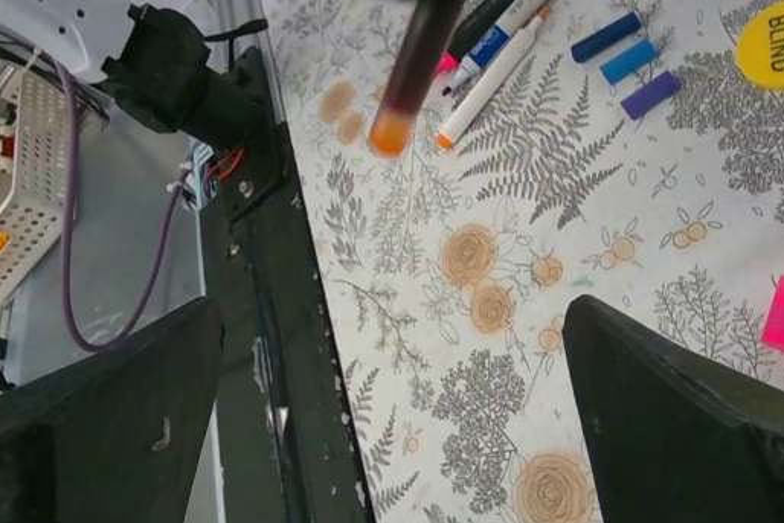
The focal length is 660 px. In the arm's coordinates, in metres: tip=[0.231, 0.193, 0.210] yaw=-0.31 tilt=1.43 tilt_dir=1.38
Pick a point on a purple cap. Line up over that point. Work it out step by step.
Purple cap: pixel (658, 90)
Spot straight below the gripper: (692, 444)
Offset right in the image ≈ 0.024 m, ignoring height (the point only appears left of the landing spot because of the viewpoint)
Offset up in the image ≈ 0.180 m
Image right, in the arm's axes = (cos(yaw), sin(yaw)) = (cos(-0.31), sin(-0.31)) = (0.952, -0.305)
Image up, in the arm's axes = (-sin(yaw), cos(yaw)) = (0.305, 0.952)
Move = offset right · image right + offset up · image up = 0.024 · (0.952, -0.305) + 0.180 · (0.305, 0.952) = (0.078, 0.164) m
Target = tip + move = (0.231, 0.193) + (0.078, 0.164) = (0.309, 0.357) m
Length of the move = √(0.078² + 0.164²) = 0.182 m
Lined up before moving (within 0.02 m)? 0.182 ≥ 0.02, so no
